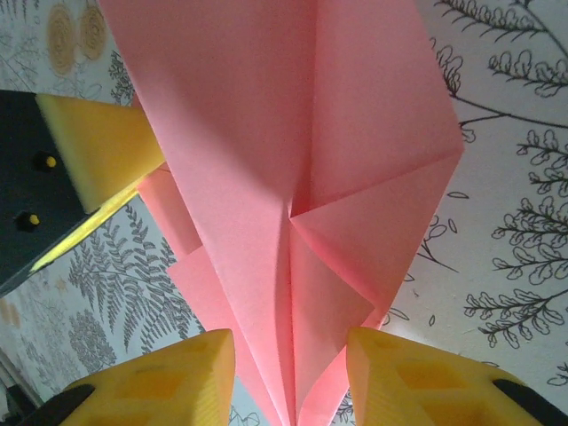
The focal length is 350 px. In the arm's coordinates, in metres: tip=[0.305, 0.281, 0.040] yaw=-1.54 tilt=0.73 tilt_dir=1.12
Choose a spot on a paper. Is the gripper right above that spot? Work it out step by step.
Paper: pixel (308, 133)
Where the gripper would land: (317, 327)
Gap right in the image: about -0.003 m
Gap up in the image: about 0.057 m
Image right, in the arm's axes = (cos(yaw), sin(yaw)) = (cos(-1.54), sin(-1.54)) = (0.031, -1.000)
Image up, in the arm's axes = (-sin(yaw), cos(yaw)) = (1.000, 0.031)
Move = gap right * image right + gap up * image up = -0.003 * (0.031, -1.000) + 0.057 * (1.000, 0.031) = (0.057, 0.005) m
Target = tip + move = (0.305, 0.281) + (0.057, 0.005) = (0.362, 0.286) m
Length of the move = sqrt(0.057^2 + 0.005^2) = 0.057 m
Lined up (within 0.02 m)? 0.057 >= 0.02, so no
